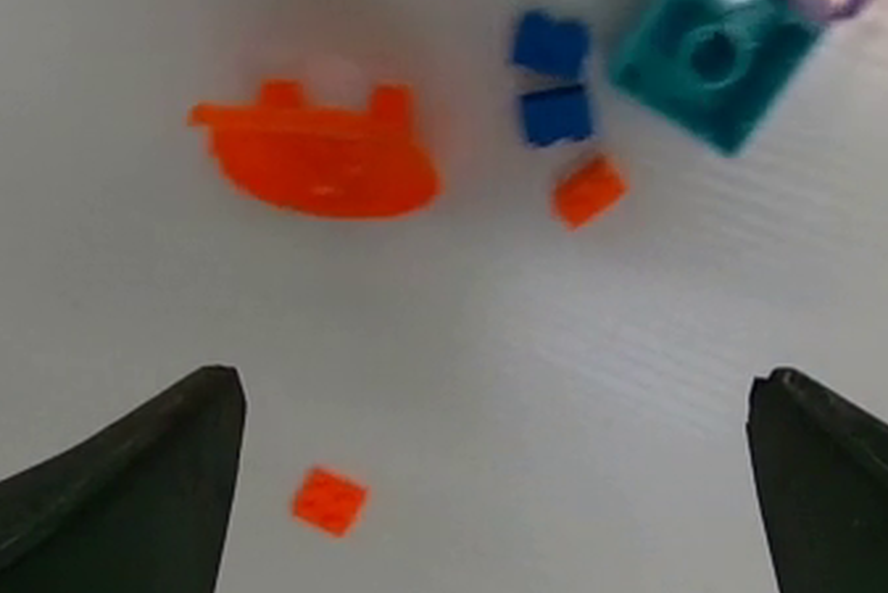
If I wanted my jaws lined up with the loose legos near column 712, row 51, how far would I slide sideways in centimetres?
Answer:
The lateral move that lines the hand up with the loose legos near column 712, row 51 is 4.4 cm right.
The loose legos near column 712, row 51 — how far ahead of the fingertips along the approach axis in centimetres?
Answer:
The forward distance from the fingertips along the approach axis to the loose legos near column 712, row 51 is 8.2 cm.
